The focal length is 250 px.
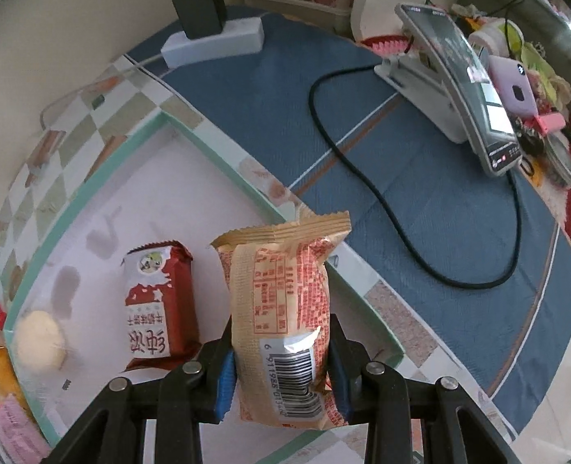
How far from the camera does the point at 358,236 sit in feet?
0.504

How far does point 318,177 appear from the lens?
16.8cm

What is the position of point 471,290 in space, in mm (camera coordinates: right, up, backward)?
(128, -37, -136)

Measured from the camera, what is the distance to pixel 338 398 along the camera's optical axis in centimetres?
7.1

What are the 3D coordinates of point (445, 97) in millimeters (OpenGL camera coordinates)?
(143, 125, -171)

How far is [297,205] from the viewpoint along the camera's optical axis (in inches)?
6.37

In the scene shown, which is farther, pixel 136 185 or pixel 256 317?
pixel 136 185

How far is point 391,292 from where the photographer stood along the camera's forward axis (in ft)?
0.462

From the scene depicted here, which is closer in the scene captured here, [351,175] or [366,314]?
[366,314]

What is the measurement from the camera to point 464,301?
134mm

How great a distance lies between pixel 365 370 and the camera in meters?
0.069

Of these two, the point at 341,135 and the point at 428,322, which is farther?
the point at 341,135

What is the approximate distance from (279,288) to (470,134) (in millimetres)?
184

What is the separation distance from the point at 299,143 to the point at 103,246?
17.5cm

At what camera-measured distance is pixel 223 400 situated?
0.214 ft

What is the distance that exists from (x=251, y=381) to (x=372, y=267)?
9.8 centimetres

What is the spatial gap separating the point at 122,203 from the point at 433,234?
0.235 meters
